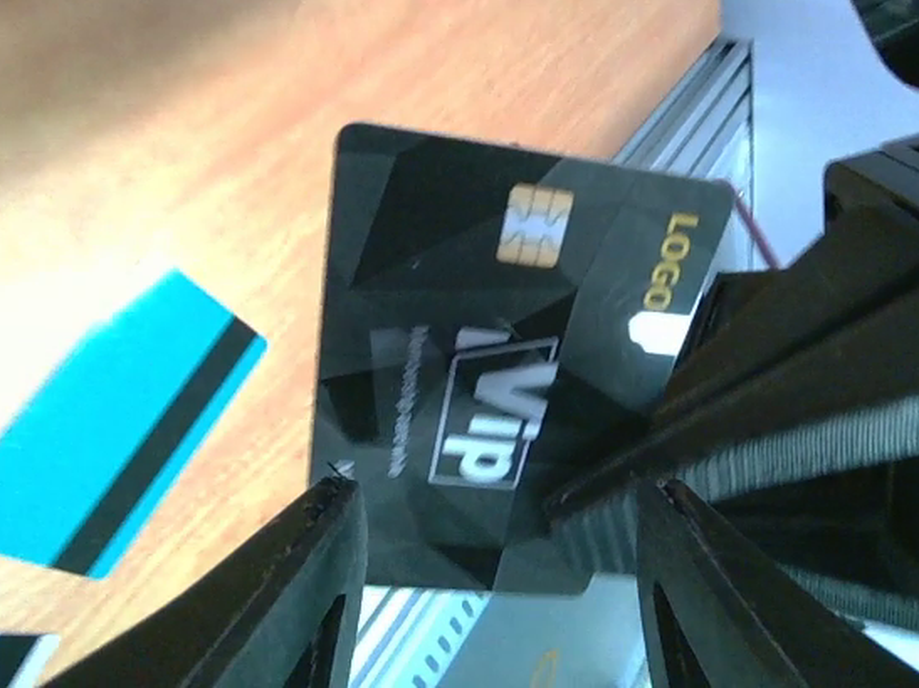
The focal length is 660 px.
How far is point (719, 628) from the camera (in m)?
0.068
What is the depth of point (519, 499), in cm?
10.9
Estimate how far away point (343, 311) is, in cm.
9.2
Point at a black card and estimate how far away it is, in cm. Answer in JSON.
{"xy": [511, 297], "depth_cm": 9.3}
